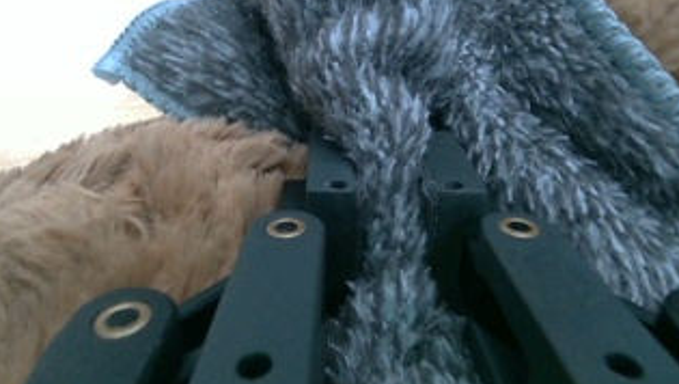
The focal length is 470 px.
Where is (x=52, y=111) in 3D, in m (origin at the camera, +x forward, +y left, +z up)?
(0.231, 0.143, 0.041)

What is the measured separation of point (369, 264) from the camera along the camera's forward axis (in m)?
0.09

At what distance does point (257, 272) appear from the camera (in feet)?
0.22

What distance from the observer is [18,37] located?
0.27m

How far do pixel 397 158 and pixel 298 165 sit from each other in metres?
0.03

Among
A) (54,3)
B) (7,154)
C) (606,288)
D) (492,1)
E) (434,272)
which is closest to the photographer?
(606,288)

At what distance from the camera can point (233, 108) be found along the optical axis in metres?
0.12

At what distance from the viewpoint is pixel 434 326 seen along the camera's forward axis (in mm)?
85

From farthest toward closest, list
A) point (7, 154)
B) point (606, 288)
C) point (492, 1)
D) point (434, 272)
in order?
point (7, 154)
point (492, 1)
point (434, 272)
point (606, 288)

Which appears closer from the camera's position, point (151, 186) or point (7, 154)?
point (151, 186)

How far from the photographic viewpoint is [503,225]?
7.7cm

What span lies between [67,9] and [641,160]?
1.064 feet

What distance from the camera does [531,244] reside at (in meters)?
0.07

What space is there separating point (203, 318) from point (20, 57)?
25.6cm

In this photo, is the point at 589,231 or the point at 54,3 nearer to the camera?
the point at 589,231

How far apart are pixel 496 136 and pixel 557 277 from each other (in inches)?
2.00

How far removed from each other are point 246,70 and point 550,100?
7.6 centimetres

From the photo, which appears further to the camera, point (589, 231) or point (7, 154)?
point (7, 154)

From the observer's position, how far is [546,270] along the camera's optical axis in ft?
0.22

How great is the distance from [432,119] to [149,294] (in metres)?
0.07

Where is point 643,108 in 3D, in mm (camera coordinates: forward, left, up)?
(100, -67, 18)

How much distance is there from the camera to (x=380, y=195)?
8.9 cm

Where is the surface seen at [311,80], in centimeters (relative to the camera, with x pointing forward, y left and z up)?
(9.7, 0.6, 2.3)
